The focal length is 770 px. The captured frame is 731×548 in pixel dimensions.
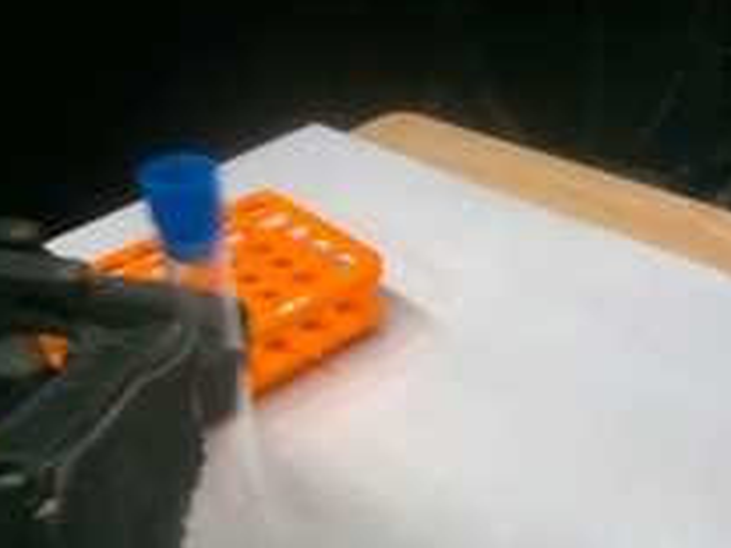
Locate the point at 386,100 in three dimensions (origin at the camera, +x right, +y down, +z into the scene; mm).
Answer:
(48, -365, 1658)

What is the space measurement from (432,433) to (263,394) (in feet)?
0.310

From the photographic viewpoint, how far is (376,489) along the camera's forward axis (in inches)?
13.14

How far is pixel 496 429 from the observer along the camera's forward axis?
1.156 feet

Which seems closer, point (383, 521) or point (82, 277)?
point (82, 277)

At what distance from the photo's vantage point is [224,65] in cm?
132.7

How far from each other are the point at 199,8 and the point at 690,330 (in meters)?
1.071

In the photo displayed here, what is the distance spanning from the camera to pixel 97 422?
7.4cm

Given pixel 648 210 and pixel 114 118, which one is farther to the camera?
pixel 114 118

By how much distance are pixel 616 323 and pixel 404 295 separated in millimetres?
123

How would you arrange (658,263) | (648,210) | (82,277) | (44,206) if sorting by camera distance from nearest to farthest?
1. (82,277)
2. (658,263)
3. (648,210)
4. (44,206)

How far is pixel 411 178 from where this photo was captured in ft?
1.904

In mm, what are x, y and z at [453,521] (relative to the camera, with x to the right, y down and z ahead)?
(37, 103, 313)

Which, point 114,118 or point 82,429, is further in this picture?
point 114,118

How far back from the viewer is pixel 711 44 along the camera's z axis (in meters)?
1.460

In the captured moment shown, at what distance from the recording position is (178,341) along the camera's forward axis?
0.093 meters

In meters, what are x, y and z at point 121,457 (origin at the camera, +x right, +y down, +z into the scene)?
(-0.024, 0.018, 0.077)

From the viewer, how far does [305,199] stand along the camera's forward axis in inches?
22.80

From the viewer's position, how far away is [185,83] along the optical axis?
127.6 centimetres

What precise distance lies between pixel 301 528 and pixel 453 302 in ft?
0.557

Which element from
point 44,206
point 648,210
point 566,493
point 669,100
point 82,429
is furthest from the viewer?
point 669,100

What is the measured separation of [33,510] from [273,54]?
1402mm

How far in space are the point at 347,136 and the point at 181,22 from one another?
69.4 centimetres
